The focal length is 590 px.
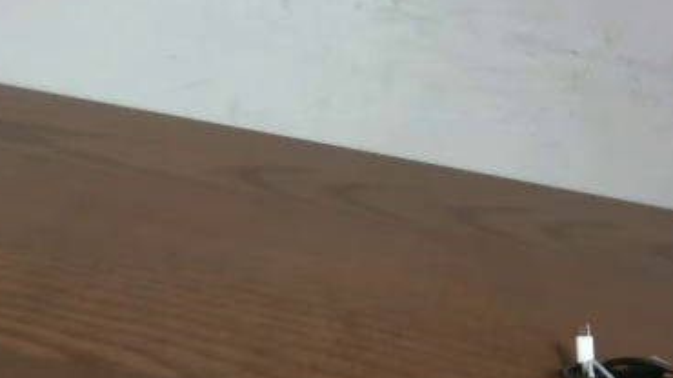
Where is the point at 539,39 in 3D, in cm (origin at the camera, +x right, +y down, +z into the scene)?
(19.1, -14.1, 58.5)

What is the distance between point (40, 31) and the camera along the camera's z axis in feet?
1.88

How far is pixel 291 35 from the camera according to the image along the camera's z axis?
57.7 cm

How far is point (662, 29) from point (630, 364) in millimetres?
357

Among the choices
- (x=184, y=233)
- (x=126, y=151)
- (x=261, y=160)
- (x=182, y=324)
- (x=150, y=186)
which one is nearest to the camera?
(x=182, y=324)

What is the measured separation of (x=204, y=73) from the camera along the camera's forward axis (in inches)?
23.33

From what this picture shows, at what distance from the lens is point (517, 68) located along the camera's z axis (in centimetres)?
59.8

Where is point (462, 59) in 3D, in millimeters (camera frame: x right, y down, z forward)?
(121, -125, 591)

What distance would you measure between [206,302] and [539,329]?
0.765ft

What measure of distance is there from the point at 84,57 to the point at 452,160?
1.284 feet

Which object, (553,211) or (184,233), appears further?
(553,211)

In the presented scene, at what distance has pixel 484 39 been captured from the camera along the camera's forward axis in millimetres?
584

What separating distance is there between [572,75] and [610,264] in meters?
0.19

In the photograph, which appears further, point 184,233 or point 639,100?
point 639,100

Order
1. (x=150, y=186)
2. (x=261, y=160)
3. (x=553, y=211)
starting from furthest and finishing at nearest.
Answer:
1. (x=553, y=211)
2. (x=261, y=160)
3. (x=150, y=186)

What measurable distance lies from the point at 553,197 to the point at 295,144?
0.28 m

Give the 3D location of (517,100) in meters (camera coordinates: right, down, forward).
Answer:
(0.180, -0.087, 0.612)

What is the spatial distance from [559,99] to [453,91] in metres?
0.11

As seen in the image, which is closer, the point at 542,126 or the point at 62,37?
the point at 62,37

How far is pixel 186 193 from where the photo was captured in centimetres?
48.0

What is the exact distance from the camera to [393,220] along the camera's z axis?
514 millimetres

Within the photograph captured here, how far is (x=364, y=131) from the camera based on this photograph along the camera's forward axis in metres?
0.62

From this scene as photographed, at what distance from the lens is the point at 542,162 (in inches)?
25.40
